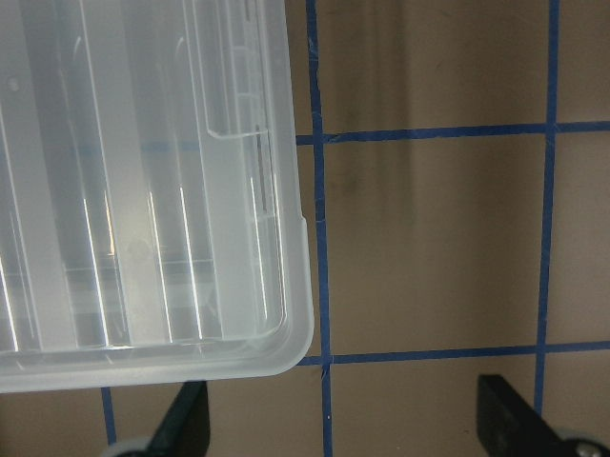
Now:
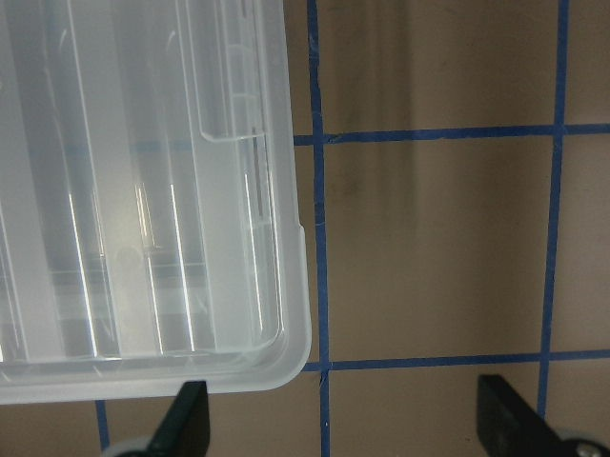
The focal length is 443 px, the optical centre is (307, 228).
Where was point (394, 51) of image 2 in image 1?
[391, 55]
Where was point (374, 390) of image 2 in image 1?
[375, 382]
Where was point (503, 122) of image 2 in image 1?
[497, 121]
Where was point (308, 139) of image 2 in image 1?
[308, 139]
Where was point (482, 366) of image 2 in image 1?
[480, 358]
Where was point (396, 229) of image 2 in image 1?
[395, 225]
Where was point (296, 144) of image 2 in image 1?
[298, 143]
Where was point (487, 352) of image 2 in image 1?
[485, 345]
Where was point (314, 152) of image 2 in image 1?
[314, 152]
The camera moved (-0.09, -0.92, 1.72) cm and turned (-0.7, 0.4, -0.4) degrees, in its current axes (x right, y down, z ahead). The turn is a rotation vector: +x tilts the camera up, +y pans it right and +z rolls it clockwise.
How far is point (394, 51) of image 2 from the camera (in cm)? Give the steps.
Same point in image 1: (391, 55)
Lens distortion: small
Corrected for the turn = (391, 55) rotated by (0.7, -0.4, 0.4) degrees = (389, 50)
Parallax in x = 389 - 394 = -5 px, too small to triangulate
Depth by eye ≈ 42.1 cm
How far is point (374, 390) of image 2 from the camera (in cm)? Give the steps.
Same point in image 1: (375, 382)
Lens distortion: small
Corrected for the turn = (375, 382) rotated by (0.7, -0.4, 0.4) degrees = (371, 376)
Parallax in y = 376 - 390 = -14 px
Pixels from centre = 376 - 228 = 148 px
Depth = (focal length · move down - pixels from centre · move ahead) / parallax = (443 · (-0.92) - 148 · 1.72) / (-14) = (-407.56 - 254.56) / (-14) = -662.12 / (-14) = 47.3 cm
